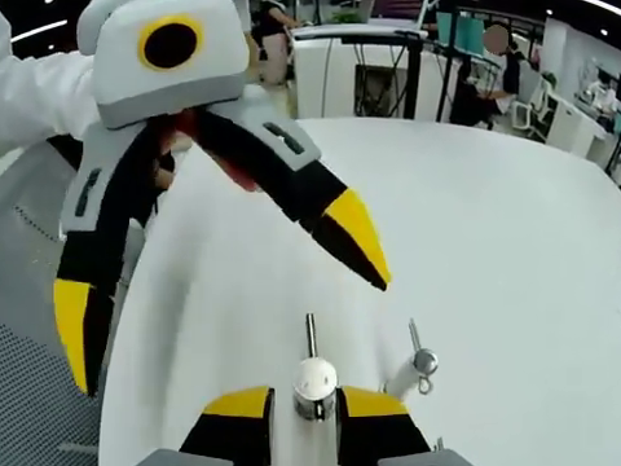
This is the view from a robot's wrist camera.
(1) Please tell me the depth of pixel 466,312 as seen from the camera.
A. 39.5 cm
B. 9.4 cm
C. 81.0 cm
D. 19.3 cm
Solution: D
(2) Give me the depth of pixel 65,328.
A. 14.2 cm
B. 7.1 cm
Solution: B
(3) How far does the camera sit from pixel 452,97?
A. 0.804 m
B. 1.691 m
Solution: B
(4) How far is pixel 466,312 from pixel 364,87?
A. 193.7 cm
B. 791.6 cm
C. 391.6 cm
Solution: A
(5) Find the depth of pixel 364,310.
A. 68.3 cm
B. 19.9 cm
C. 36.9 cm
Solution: B
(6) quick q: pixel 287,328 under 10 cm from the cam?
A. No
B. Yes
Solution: A
